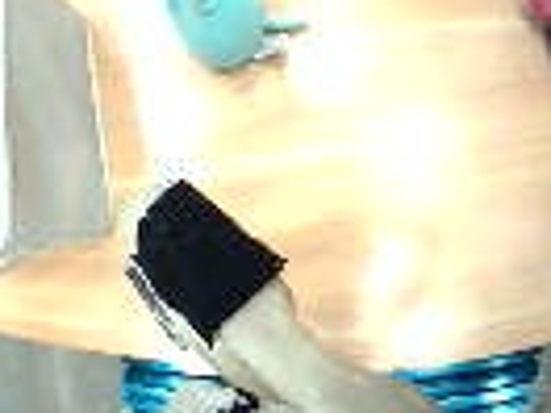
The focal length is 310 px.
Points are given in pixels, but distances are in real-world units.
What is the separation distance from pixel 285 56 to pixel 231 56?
66 millimetres

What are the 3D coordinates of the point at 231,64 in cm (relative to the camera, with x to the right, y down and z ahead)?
(-3.5, -14.1, 30.5)

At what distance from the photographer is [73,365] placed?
43.19 inches

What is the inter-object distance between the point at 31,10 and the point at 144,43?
0.471ft

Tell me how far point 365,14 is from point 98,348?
0.50m

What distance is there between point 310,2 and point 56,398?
172.9 centimetres

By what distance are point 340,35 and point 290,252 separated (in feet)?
0.74

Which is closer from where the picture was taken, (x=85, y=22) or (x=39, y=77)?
(x=39, y=77)

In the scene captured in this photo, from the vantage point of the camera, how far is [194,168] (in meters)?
0.33

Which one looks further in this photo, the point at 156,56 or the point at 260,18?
the point at 156,56

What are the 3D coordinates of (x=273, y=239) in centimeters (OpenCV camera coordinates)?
(-0.1, 3.3, 32.4)

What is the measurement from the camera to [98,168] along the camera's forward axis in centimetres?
31.9

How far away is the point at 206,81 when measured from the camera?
1.097 feet

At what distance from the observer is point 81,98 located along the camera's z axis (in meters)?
0.31

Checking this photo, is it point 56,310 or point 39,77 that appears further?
point 56,310

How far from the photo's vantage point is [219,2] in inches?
9.28

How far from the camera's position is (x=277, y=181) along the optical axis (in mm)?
325

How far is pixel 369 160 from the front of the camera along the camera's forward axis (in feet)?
1.04

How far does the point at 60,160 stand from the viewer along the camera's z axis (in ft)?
0.83

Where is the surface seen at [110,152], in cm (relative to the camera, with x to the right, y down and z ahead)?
(-19.2, -6.9, 34.1)

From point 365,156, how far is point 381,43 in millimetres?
118
